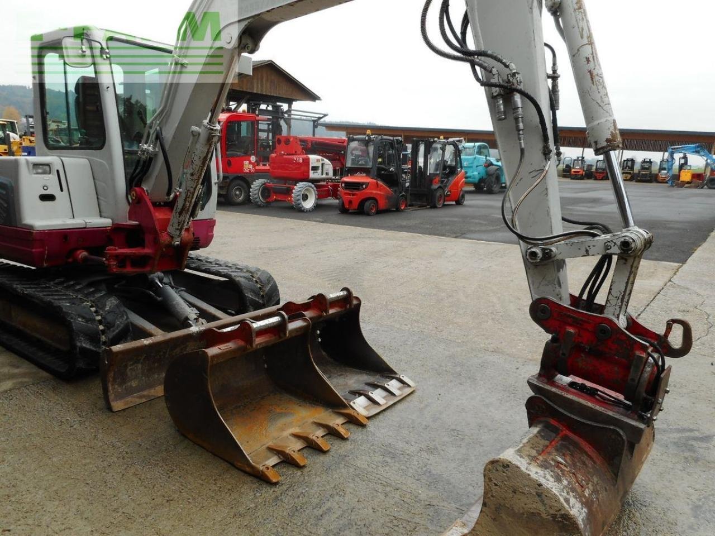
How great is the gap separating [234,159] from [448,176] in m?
7.04

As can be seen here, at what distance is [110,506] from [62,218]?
237 centimetres

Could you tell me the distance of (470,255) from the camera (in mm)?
9367

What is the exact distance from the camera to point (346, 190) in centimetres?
1520

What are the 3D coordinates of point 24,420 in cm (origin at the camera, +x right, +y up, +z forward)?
(-209, -96, 338)

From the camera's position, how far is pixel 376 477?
292 centimetres

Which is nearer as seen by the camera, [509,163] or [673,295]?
[509,163]

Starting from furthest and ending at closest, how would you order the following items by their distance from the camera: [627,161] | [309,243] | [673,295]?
[627,161]
[309,243]
[673,295]

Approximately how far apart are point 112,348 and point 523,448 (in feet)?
8.07

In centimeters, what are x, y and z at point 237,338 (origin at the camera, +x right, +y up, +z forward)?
(-70, -41, 316)

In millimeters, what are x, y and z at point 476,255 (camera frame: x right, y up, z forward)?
(2067, 219, 9359)

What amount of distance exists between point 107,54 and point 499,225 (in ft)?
36.6

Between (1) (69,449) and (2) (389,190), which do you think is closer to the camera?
(1) (69,449)

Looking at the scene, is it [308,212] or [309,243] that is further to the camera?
[308,212]

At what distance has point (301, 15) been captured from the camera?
315 centimetres

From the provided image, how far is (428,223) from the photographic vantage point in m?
13.9

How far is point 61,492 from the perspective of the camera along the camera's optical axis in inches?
106

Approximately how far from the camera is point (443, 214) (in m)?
16.0

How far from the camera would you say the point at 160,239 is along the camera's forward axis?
4016 mm

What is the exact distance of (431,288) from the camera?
702cm

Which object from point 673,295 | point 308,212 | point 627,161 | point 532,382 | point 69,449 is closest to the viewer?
point 532,382

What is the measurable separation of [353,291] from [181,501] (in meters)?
4.22

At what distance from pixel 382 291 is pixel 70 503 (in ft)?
15.1
